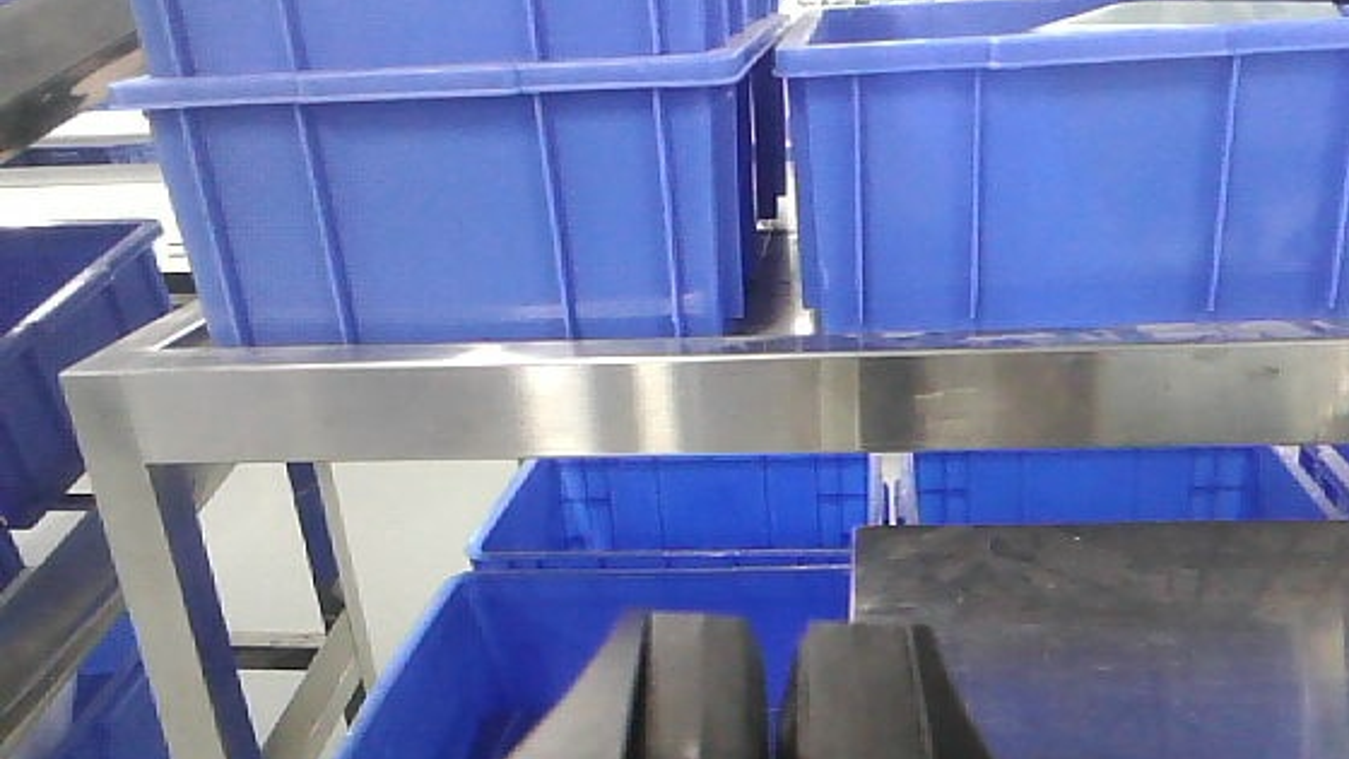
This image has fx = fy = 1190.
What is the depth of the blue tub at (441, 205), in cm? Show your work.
Physical size ≈ 32.1 cm
Endpoints: (185, 231), (741, 176)
Apparent size = √((741 - 185)² + (231 - 176)²) = 559 px
Depth = focal length × physical size / apparent size = 1190 × 32.1 / 559 = 68.3 cm
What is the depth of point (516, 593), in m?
1.176
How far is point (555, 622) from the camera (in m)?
1.185
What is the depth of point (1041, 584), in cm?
59.9
